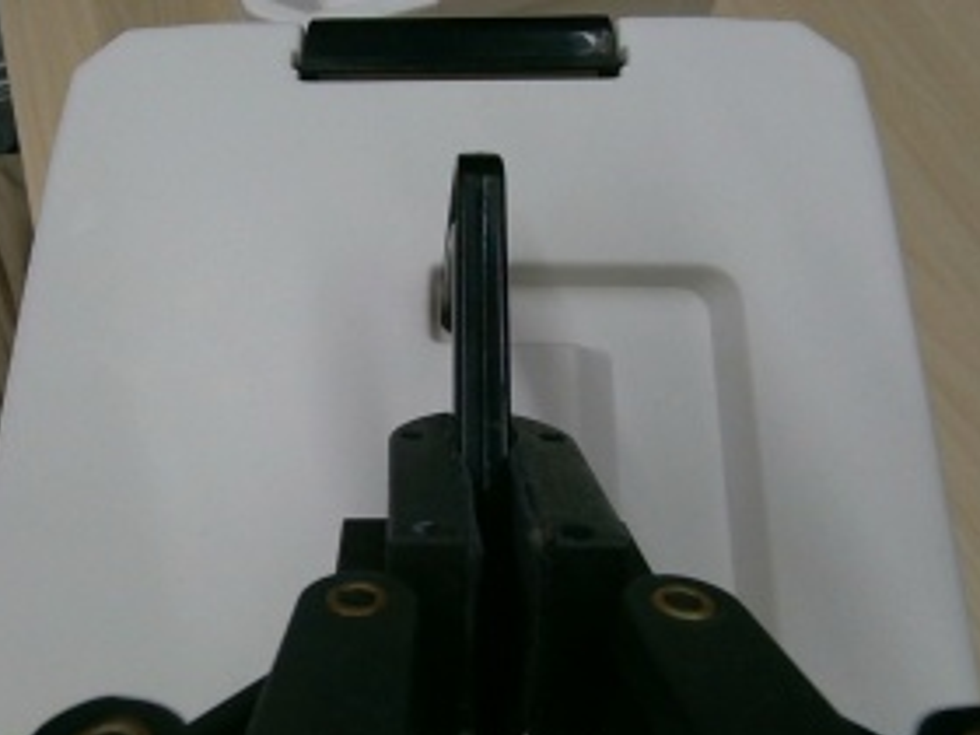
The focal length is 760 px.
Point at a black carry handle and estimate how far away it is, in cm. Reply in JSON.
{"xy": [400, 47], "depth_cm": 15.3}
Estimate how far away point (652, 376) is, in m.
0.149
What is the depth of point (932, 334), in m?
0.326
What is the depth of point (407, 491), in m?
0.086
